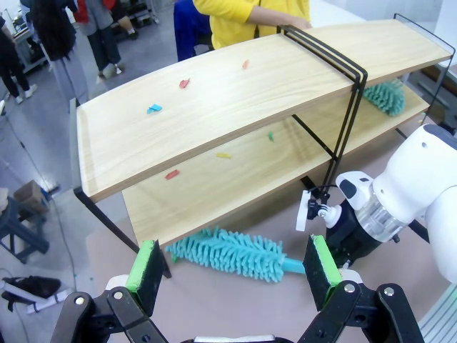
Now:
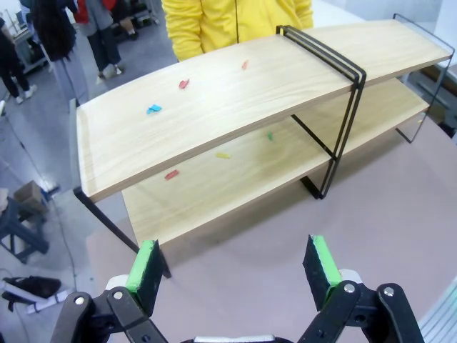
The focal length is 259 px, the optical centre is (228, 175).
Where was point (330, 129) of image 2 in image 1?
[331, 129]
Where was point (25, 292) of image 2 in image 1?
[24, 292]
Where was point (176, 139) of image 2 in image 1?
[176, 139]
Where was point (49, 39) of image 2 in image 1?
[49, 39]
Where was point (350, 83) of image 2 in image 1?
[351, 83]
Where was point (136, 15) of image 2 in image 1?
[135, 14]
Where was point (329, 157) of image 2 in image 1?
[330, 157]
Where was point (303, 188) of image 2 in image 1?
[303, 187]
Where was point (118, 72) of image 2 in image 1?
[118, 72]
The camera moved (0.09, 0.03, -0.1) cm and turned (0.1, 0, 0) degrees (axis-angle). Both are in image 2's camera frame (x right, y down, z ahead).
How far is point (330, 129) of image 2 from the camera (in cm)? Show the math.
Match in image 1: (331, 129)
Lens distortion: too large to triangulate
Depth: about 53.2 cm
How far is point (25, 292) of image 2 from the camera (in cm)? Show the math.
Match in image 1: (24, 292)
Lens distortion: too large to triangulate
Depth: about 111.4 cm
